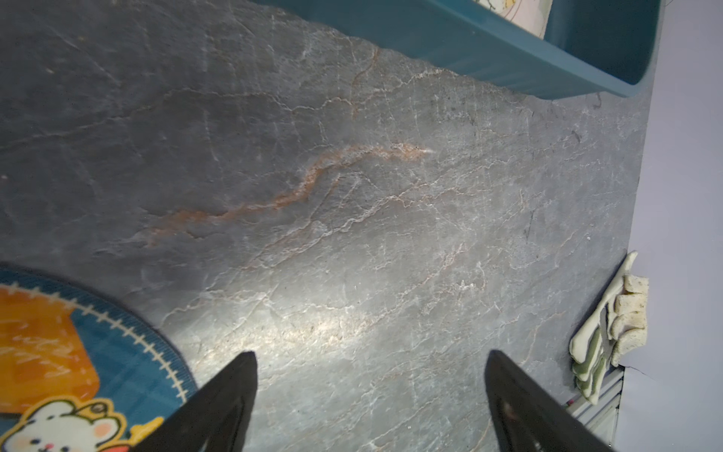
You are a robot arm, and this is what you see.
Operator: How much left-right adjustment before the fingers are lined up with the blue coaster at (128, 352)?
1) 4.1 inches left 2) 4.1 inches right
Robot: 1)
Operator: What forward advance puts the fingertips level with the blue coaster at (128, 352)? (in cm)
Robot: 1.3 centimetres.
